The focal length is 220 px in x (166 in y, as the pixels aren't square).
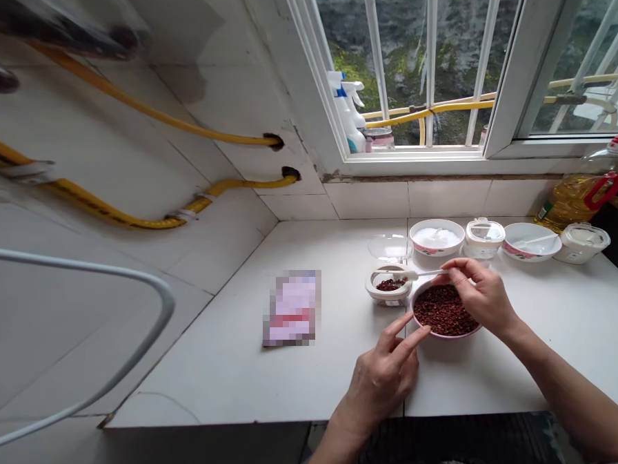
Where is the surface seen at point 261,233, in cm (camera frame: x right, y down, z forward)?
(-10.4, 0.5, 66.6)

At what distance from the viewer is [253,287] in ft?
1.729

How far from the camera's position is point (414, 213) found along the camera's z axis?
53.6 cm

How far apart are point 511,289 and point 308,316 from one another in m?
0.370

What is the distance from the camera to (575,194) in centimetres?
25.5

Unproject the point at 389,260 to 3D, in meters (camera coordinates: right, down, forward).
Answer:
(0.128, 0.067, 0.368)

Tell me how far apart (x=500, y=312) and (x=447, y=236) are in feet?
0.800

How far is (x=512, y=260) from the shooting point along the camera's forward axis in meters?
0.329

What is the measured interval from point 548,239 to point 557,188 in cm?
15.7

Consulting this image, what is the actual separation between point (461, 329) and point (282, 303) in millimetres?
330

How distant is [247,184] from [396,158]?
336 mm

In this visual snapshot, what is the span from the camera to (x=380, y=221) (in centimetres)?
59.0

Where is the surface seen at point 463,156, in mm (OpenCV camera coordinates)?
(329, -240, 409)

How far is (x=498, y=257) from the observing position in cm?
35.2

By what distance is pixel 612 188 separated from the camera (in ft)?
0.645

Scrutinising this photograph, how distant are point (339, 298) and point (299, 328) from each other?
8.5cm

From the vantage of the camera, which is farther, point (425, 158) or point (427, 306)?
point (425, 158)

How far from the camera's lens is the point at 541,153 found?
1.017 feet

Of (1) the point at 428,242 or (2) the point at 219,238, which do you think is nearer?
(1) the point at 428,242

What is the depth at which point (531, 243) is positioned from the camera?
320mm
